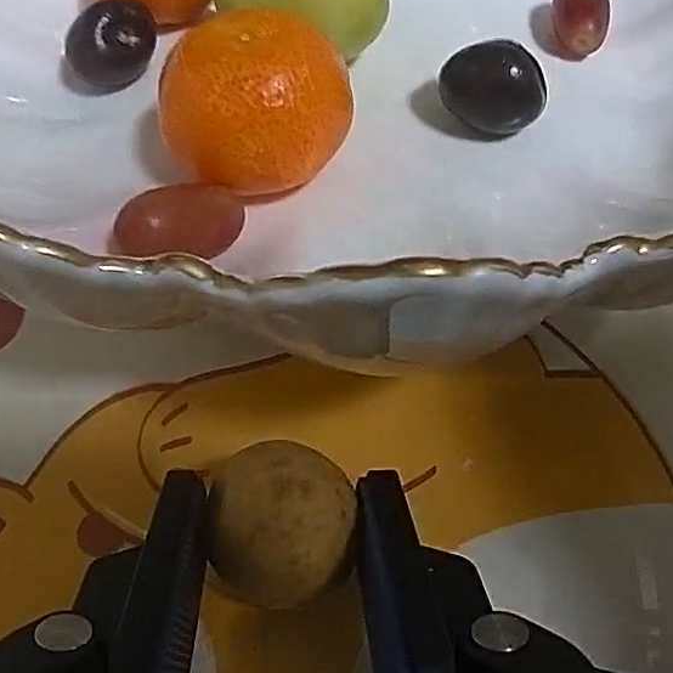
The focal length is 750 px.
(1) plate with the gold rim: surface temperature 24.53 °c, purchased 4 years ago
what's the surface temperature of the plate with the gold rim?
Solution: 24.53 °c
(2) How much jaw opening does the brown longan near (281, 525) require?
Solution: 2.2 centimetres
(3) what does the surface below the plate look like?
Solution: it's a white surface with a big yellow-orange cartoon print on it.
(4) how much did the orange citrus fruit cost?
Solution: i can't tell its price from the photo.
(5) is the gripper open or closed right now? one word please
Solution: closed
